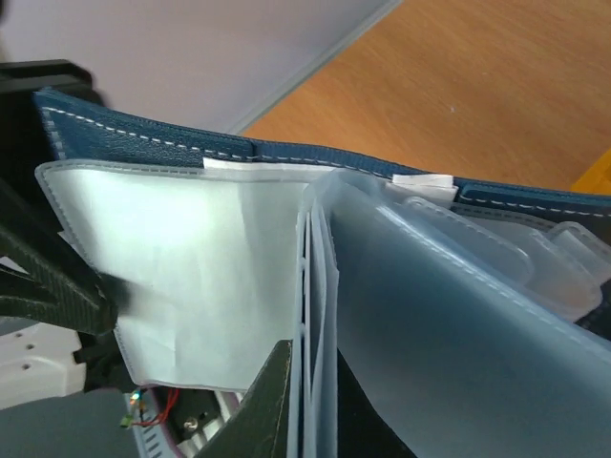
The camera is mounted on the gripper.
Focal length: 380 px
- the surface at column 312, row 24 distance from lens: 59.3 cm.
- Distance (the surface at column 251, row 114, the surface at column 379, row 195): 58.3 cm.
- depth reading for the surface at column 379, row 195: 8.4 cm.
- distance from camera to the surface at column 377, row 45: 54.5 cm.
- depth at the surface at column 46, row 315: 10.5 cm.
